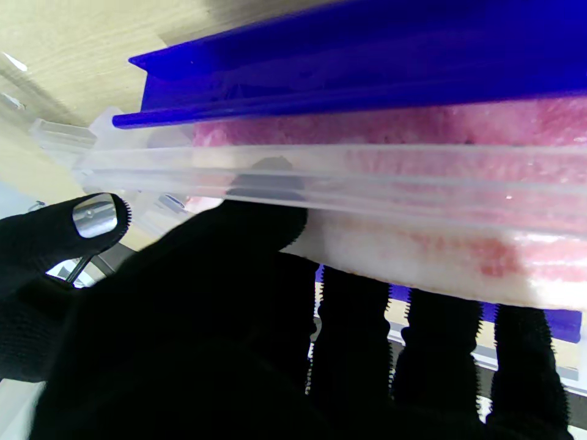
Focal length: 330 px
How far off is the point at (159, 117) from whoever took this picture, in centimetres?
Somewhere near 10.6 centimetres.

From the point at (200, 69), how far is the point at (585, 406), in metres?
Around 0.501 metres, point to point.

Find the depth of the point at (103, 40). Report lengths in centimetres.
Depth: 15.4 centimetres.

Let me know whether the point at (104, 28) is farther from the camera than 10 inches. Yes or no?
no

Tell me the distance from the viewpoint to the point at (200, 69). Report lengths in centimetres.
It's about 10.6 centimetres away.

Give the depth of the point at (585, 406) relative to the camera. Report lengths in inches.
Estimated at 13.6 inches.

